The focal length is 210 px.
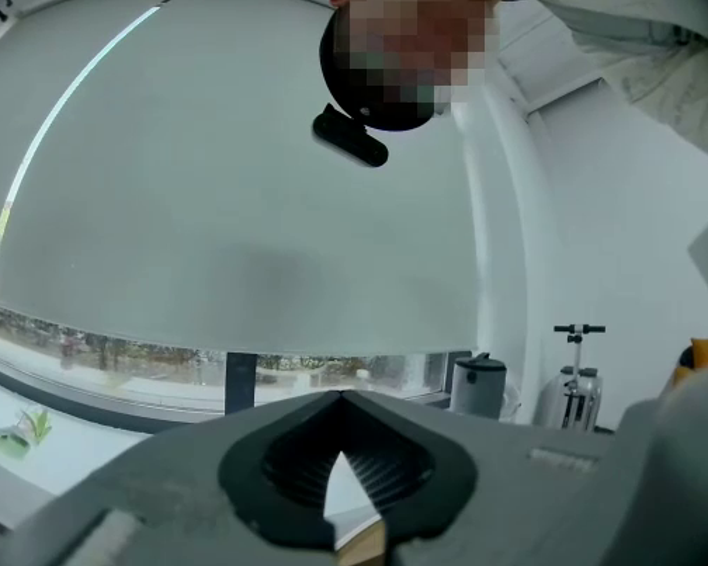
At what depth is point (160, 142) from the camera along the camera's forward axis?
34.5 centimetres

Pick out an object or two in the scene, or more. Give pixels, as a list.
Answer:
- window blind (232, 173)

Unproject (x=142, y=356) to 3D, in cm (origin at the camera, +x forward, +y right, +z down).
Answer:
(43.5, -62.3, 22.4)

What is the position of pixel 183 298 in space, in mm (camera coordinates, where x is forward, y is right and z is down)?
(362, -357, 34)

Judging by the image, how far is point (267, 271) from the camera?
457 millimetres

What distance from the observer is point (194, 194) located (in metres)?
0.387

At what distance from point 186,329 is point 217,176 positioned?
0.365 metres

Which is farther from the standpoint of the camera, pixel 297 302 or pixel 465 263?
pixel 465 263

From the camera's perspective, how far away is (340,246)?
55.5 cm

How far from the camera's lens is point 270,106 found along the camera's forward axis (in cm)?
49.3

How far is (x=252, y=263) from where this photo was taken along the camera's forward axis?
0.442m

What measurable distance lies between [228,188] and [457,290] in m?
0.819

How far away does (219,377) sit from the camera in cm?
54.0

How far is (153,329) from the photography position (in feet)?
1.061

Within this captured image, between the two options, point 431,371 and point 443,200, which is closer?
point 443,200

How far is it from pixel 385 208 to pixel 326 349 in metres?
0.453

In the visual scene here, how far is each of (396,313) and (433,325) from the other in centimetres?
17.0

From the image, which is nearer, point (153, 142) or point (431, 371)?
point (153, 142)
